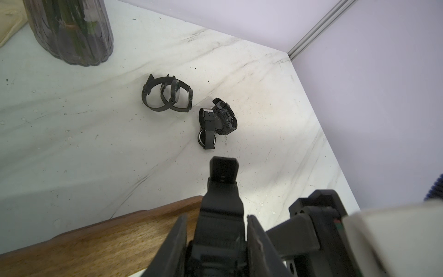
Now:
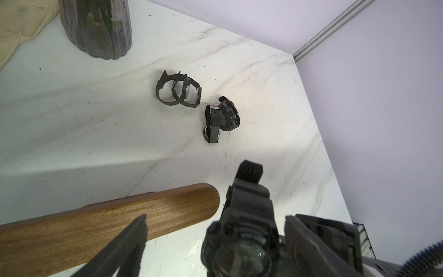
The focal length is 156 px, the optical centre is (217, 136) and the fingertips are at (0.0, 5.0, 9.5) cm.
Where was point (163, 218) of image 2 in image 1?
[149, 244]
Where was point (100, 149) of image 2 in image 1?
[79, 165]
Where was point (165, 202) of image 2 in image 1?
[152, 224]
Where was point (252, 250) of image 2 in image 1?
out of view
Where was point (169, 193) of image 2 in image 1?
[156, 213]
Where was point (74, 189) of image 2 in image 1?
[45, 216]
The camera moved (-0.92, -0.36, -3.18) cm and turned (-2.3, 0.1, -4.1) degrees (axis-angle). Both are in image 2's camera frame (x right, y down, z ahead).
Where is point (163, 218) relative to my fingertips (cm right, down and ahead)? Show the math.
Match in image 1: (149, 244)
Lens distortion: small
With the camera's turn undone = (149, 244) rotated by (2.3, -0.1, 4.1) degrees = (143, 230)
Disparity in x = 143 - 163 = -20 px
Pixels from centre = 143 - 217 = -74 px
Depth = (focal length * move right - pixels from centre * move ahead) / disparity = (156 * (-0.92) - (-74) * (-3.18)) / (-20) = (-143.52 - 235.32) / (-20) = -378.84 / (-20) = 18.9 cm
Right of the camera: about -6.6 cm
Down from the camera: about 9.3 cm
Offset = (right, down, depth) - fingertips = (-6.6, 9.3, 18.9) - (0.0, 5.0, 9.5) = (-6.6, 4.3, 9.4) cm
Would the fingertips close on that exact spot? no
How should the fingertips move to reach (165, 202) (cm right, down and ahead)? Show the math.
Match in image 1: (152, 224)
Lens distortion: small
With the camera's turn undone = (152, 224) rotated by (2.3, -0.1, 4.1) degrees = (147, 211)
Disparity in x = 147 - 165 = -18 px
Pixels from centre = 147 - 217 = -70 px
Depth = (focal length * move right - pixels from centre * move ahead) / disparity = (156 * (-0.92) - (-70) * (-3.18)) / (-18) = (-143.52 - 222.6) / (-18) = -366.12 / (-18) = 20.3 cm
Right of the camera: about -6.8 cm
Down from the camera: about 8.0 cm
Offset = (right, down, depth) - fingertips = (-6.8, 8.0, 20.3) - (0.0, 5.0, 9.5) = (-6.8, 3.0, 10.8) cm
Would the fingertips close on that exact spot? no
